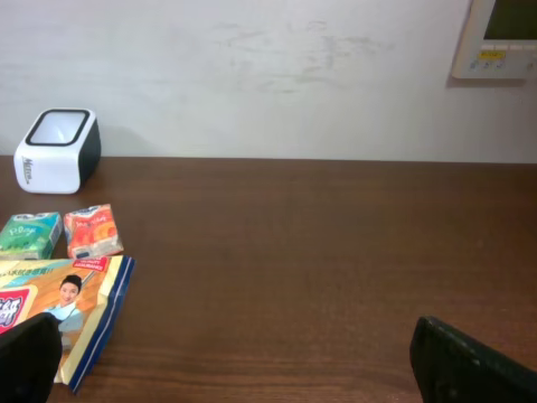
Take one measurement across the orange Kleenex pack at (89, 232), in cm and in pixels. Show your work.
Real size ≈ 4.8 cm
Edges: (68, 236), (115, 228)
Size in pixels = √((115 - 68)² + (236 - 228)²) = 48 px
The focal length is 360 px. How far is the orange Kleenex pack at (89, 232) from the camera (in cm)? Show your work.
Depth = focal length × real size / size in pixels = 360 × 4.8 / 48 = 36.0 cm
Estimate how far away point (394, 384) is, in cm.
26.7
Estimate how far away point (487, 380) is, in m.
0.067
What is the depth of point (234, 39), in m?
0.545
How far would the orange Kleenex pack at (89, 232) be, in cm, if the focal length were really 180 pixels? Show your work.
Depth = focal length × real size / size in pixels = 180 × 4.8 / 48 = 18.0 cm
